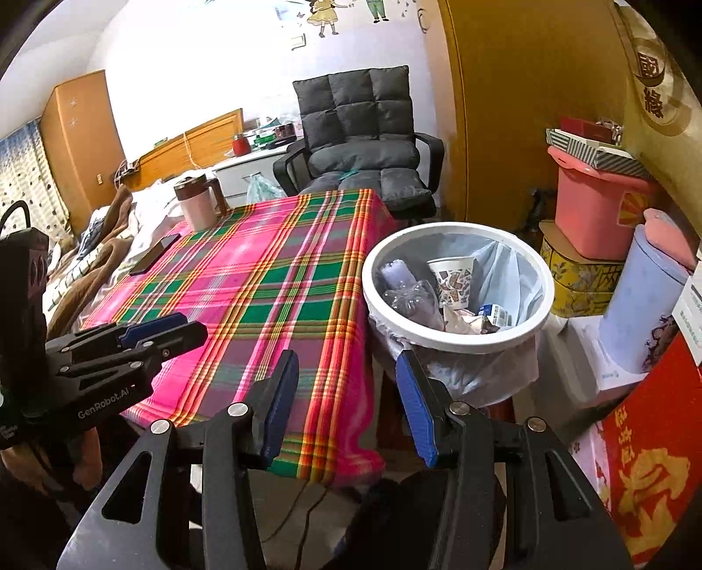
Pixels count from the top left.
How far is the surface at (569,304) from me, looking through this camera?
48.1 cm
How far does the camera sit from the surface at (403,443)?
41.9 cm
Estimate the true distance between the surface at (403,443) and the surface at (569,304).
50.2 cm
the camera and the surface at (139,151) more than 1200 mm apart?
yes
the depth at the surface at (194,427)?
6.8 cm
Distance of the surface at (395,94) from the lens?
74.9 cm
